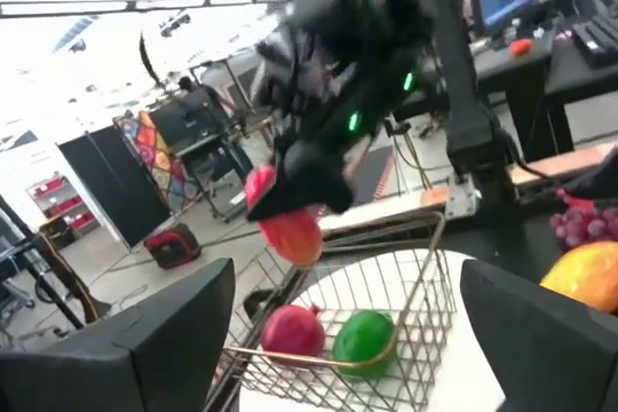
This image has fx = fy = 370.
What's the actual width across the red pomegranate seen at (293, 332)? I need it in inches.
Close to 3.0 in.
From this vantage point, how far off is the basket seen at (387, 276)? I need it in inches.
22.3 in from the camera.
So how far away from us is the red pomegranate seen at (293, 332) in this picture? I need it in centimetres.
About 44.6 cm.
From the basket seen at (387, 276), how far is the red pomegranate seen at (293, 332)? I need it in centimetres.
~18.7 cm
